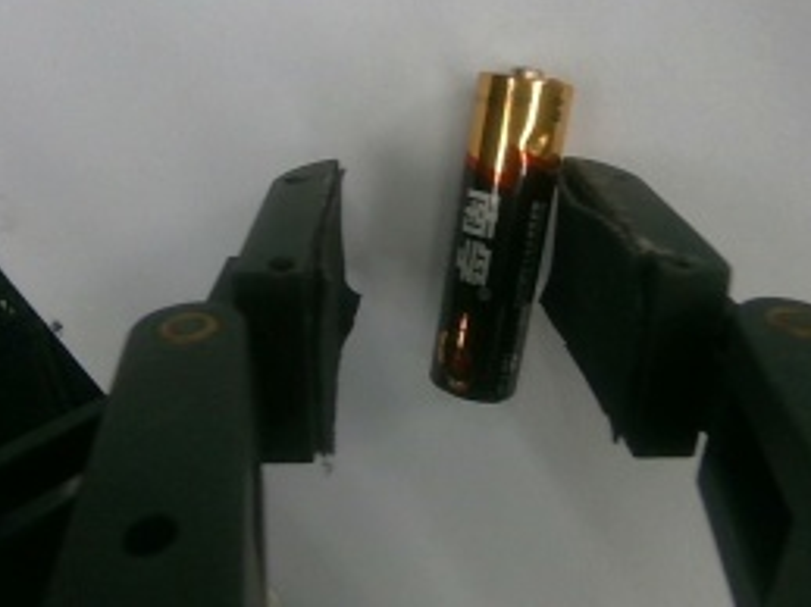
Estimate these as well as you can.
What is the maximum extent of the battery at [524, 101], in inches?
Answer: around 2.0 in
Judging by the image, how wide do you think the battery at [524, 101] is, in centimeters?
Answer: around 1.3 cm
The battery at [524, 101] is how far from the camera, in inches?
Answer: around 3.8 in
